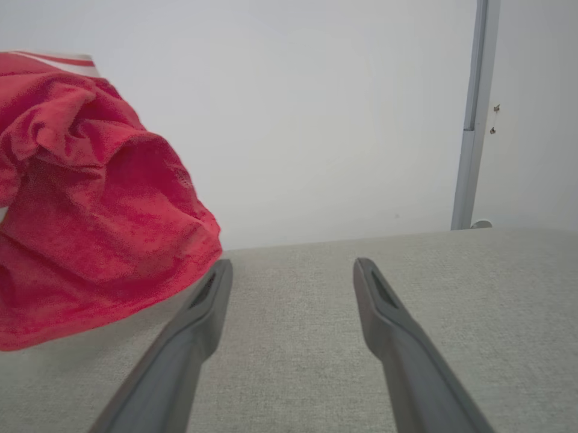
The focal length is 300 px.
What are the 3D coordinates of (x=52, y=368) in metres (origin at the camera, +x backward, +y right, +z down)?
(-0.252, -0.209, 0.135)

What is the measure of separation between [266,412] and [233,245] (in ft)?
1.351

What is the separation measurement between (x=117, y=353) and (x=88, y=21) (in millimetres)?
476

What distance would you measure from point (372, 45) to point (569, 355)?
0.434 m

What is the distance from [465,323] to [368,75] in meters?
0.377

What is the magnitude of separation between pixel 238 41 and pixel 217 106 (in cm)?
10.1

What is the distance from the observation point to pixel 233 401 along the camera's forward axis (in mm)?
204

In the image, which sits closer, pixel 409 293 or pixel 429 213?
pixel 409 293

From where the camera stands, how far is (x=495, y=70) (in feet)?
1.651

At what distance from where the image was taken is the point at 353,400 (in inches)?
7.67

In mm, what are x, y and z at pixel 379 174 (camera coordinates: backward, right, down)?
(-521, 157, -74)

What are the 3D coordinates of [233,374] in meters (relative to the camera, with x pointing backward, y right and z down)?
(-0.222, -0.042, 0.120)

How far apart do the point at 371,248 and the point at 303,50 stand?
1.021 feet

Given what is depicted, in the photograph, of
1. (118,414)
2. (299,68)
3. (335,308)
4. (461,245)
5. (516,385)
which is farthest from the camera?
(299,68)

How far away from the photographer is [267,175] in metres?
0.528

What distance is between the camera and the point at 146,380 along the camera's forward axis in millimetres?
62

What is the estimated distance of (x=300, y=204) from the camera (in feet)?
1.800

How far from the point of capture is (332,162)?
516mm

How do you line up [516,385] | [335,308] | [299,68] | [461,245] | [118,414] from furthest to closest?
1. [299,68]
2. [461,245]
3. [335,308]
4. [516,385]
5. [118,414]

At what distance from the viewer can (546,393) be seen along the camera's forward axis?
0.183 metres

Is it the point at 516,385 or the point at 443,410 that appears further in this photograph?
the point at 516,385

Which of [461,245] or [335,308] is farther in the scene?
[461,245]

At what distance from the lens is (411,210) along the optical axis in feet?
1.793
